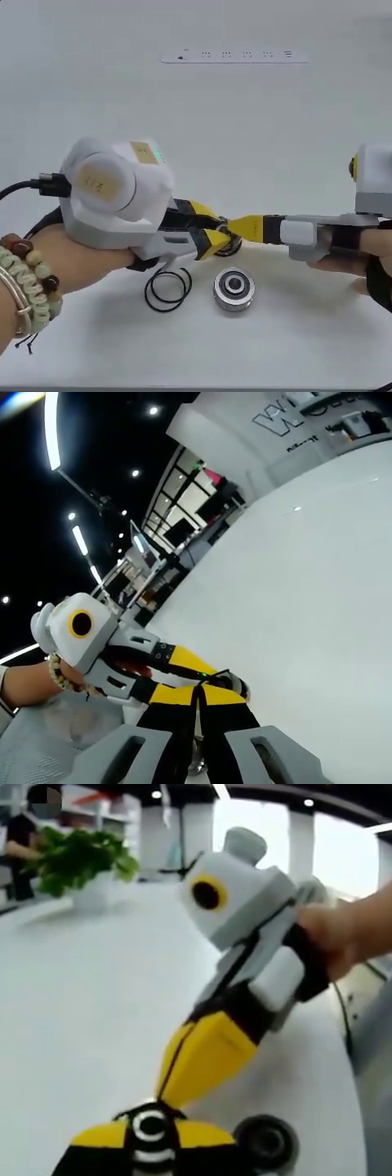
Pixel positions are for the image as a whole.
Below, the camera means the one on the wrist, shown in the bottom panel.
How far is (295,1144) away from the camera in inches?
4.15

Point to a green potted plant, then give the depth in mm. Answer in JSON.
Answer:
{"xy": [77, 858], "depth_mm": 568}

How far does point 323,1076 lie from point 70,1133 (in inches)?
7.83

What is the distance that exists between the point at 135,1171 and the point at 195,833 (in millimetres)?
5499

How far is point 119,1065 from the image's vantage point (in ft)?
0.570

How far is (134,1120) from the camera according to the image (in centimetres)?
11.0

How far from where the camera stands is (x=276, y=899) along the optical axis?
0.497ft

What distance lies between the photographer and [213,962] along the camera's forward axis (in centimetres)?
36.6

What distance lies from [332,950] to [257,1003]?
10.6cm

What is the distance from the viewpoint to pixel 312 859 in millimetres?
4187

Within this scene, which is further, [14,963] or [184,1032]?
[14,963]

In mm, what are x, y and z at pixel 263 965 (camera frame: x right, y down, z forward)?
(35, -8, 124)

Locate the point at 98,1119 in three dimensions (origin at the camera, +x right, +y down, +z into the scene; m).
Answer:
(-0.060, 0.089, 0.128)

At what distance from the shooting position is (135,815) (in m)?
3.702

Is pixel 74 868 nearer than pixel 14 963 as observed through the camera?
No

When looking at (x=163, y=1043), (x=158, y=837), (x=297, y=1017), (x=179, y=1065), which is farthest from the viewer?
(x=158, y=837)

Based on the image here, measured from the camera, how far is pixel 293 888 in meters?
0.158
